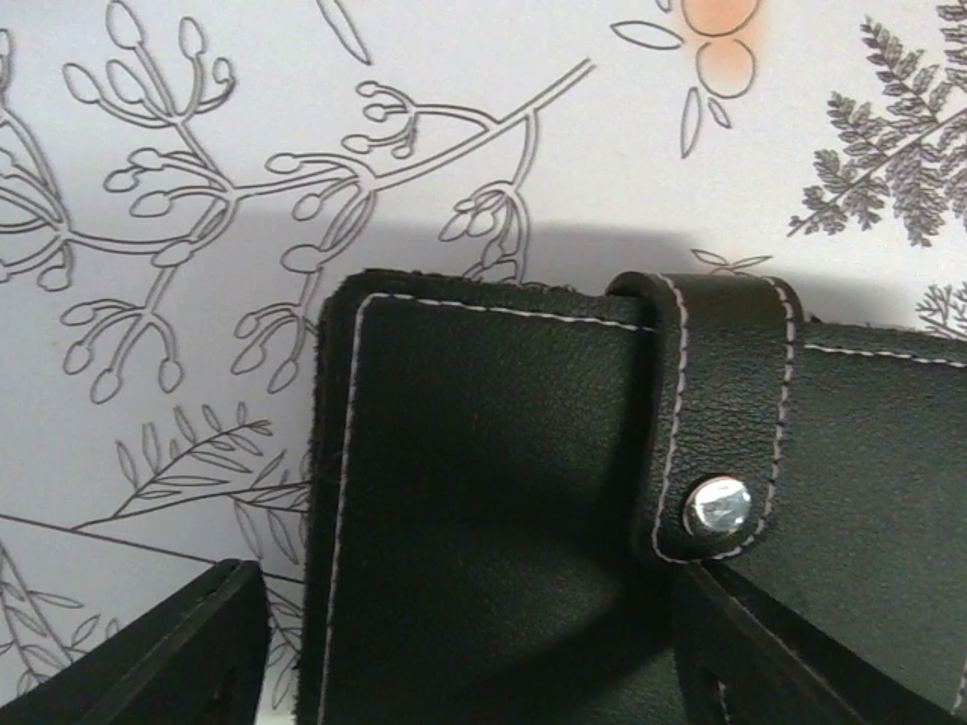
Input: If the metal stud were knocked straight sideways toward the closer of the photo's left and right edges, which edge would it head for, left or right?
Output: right
Input: Imagine wiping the image blank with a sideways stroke beginning at the left border. Does the metal stud vanish ahead of the centre point?
Output: no
